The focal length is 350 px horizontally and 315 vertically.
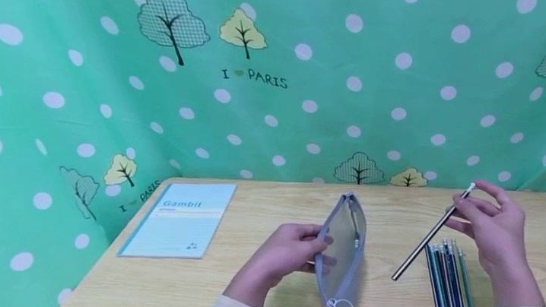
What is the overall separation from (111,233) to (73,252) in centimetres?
12.7

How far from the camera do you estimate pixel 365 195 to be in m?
0.700

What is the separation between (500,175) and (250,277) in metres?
0.559

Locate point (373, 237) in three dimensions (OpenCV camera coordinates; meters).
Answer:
(0.176, 0.164, 0.598)

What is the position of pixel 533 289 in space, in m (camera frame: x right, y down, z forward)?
(0.267, 0.155, 0.306)

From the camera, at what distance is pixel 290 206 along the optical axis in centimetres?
71.1

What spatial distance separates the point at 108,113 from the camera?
2.383ft

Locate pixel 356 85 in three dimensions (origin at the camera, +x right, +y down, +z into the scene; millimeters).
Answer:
(139, -125, 591)

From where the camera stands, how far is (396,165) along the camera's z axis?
674 millimetres

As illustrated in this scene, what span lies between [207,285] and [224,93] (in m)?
0.358

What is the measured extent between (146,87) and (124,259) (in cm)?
33.2

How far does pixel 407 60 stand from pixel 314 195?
0.342m

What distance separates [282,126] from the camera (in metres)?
0.686

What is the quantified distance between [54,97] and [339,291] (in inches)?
21.01

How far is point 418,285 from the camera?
0.496m

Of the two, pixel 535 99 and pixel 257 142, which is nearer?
pixel 535 99

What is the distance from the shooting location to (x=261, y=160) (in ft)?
2.474

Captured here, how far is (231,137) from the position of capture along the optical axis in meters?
0.729

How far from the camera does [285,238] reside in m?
0.435
